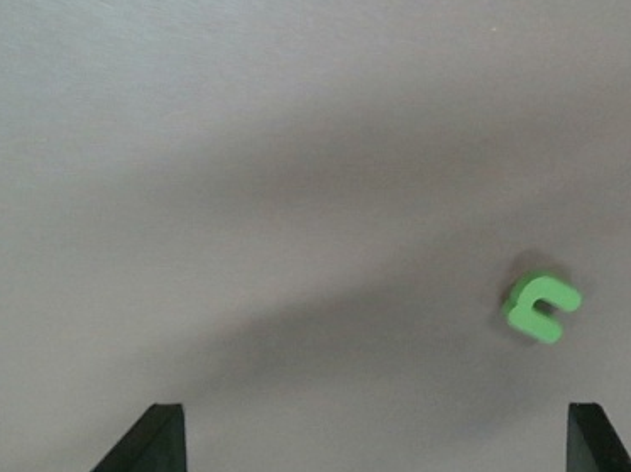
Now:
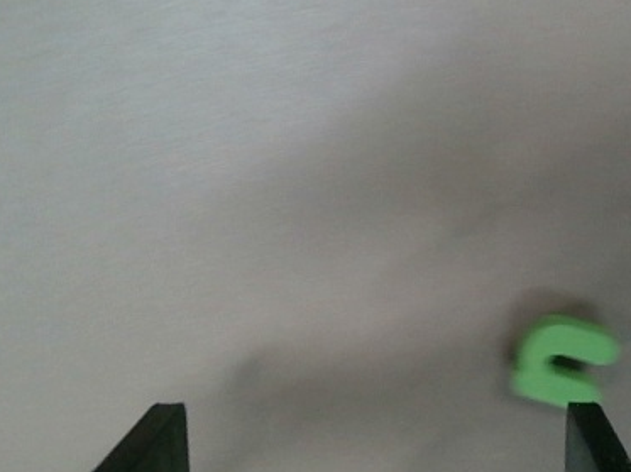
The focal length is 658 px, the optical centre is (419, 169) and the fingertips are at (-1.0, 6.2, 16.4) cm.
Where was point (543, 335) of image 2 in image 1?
[534, 283]
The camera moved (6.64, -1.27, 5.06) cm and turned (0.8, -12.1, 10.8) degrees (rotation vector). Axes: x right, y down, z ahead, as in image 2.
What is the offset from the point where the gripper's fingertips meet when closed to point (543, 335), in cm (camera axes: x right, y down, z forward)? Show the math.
Same point in image 1: (534, 283)
Lens distortion: small
Corrected for the turn = (534, 283) rotated by (-0.8, 12.1, -10.8) degrees = (707, 261)
Shift in x = 707 - 543 = 164 px
Pixels from centre = 707 - 419 = 288 px
Depth = (focal length · move right - pixels from centre · move ahead) / shift = (658 · 6.64 - 288 · 5.06) / 164 = (4369.12 - 1457.28) / 164 = 2911.84 / 164 = 17.8 cm
Right of the camera = (x - centre x) · depth / focal length = (543 - 419) · 17.8 / 658 = 3.4 cm
Down from the camera = (y - centre y) · depth / focal length = (335 - 169) · 17.8 / 658 = 4.5 cm
From the fingertips = (right, down, depth) - fingertips = (3.4, 4.5, 17.8) - (-1.0, 6.2, 16.4) = (4.4, -1.7, 1.4) cm
Between the fingers? maybe
